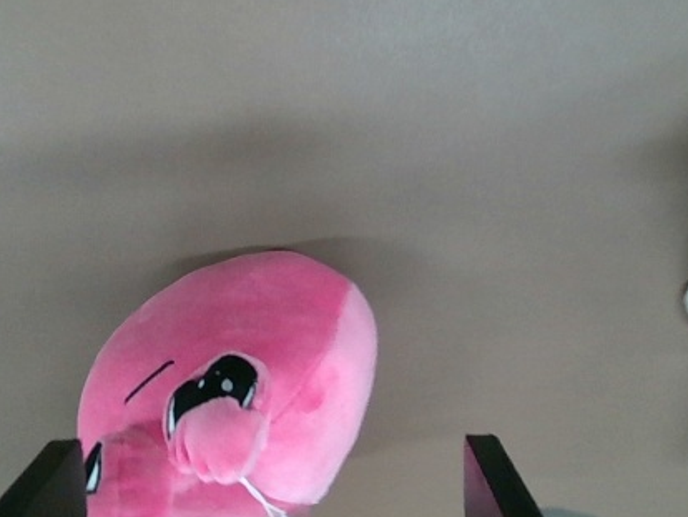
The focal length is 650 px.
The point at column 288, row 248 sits 0.435 metres from the camera.
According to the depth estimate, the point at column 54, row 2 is 0.390 metres from the camera.
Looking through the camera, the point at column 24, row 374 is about 0.461 metres away.
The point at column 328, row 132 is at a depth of 0.413 metres.
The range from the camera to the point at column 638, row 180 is 0.420 metres.
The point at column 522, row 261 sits 0.436 metres from the camera.
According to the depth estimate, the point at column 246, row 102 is 0.408 metres from the camera.
